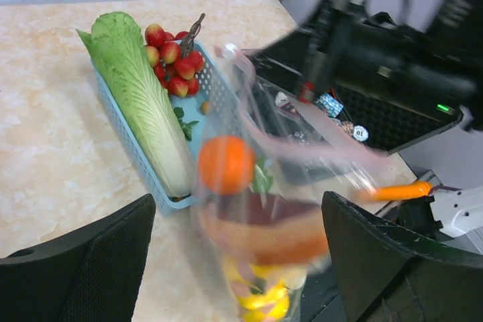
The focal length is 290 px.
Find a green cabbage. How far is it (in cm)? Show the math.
Position in the image: (113, 43)
Edges: (124, 115), (167, 92)
Span in the image = √((167 − 124)² + (115 − 92)²) = 49 px
Actual span ≈ 7.4 cm
Distance from the camera = focal length × actual span / span in the image = 290 × 7.4 / 49 = 43.8 cm
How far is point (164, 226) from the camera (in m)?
0.468
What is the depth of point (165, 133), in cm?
43.2
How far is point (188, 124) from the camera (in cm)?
56.5
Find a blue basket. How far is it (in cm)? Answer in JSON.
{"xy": [215, 93], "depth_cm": 58.1}
